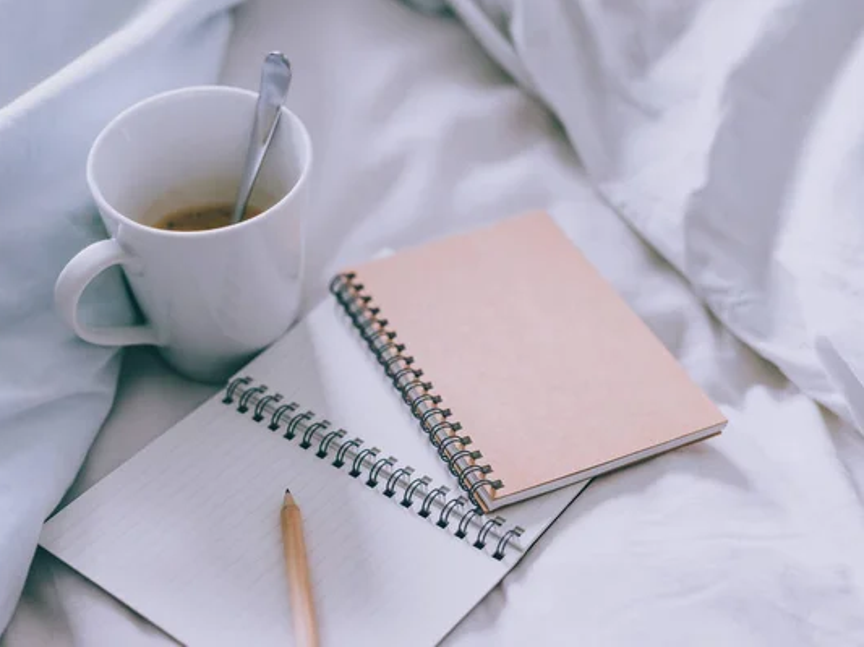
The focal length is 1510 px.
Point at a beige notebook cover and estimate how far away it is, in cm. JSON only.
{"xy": [521, 360], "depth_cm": 58.9}
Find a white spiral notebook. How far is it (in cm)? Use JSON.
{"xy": [337, 484], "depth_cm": 56.2}
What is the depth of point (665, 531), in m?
0.536
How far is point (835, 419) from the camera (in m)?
0.568
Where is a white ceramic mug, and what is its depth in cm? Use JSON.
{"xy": [205, 265], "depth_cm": 54.7}
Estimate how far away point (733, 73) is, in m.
0.584
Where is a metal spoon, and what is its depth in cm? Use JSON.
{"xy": [263, 124], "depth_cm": 58.3}
